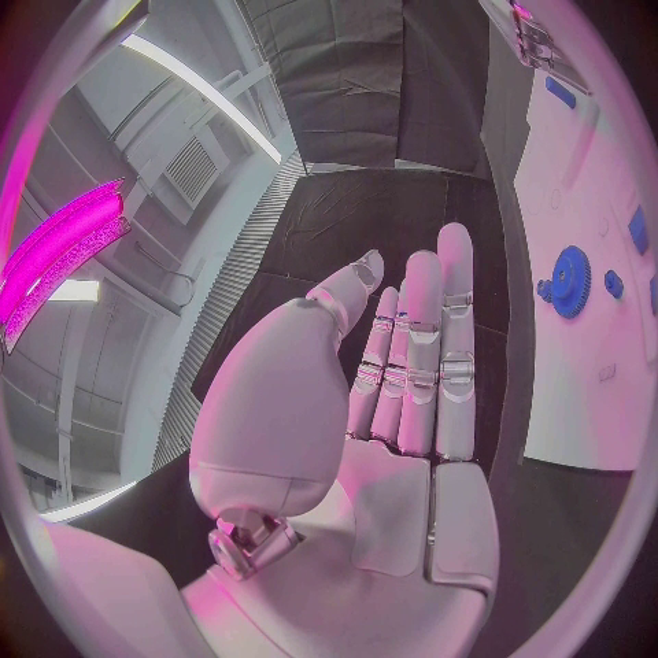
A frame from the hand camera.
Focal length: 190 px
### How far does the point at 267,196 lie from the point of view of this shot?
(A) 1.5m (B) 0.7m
A

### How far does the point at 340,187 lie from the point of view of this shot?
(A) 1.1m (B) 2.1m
A

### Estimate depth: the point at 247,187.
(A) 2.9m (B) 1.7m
B

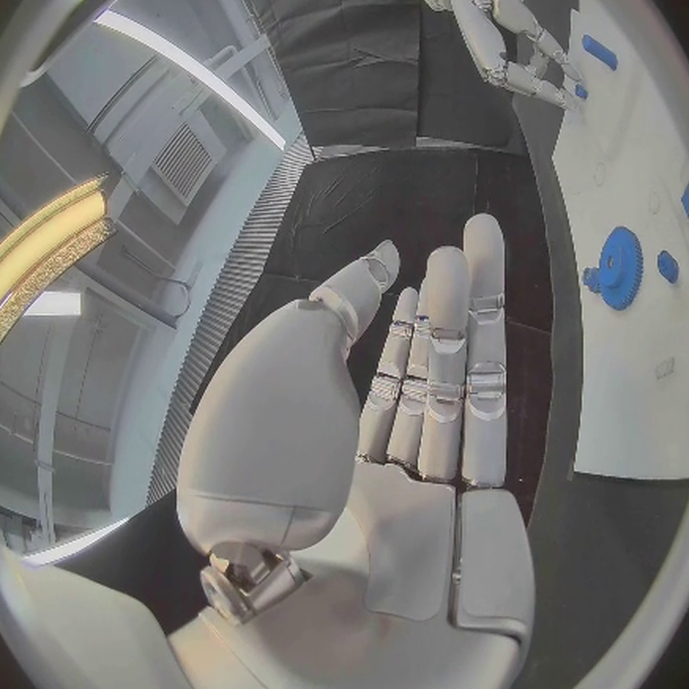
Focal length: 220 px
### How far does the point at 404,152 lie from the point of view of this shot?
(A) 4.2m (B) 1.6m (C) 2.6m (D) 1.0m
D

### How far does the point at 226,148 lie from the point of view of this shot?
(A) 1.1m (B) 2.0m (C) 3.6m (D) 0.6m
B

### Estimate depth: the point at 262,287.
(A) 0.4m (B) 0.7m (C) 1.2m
C

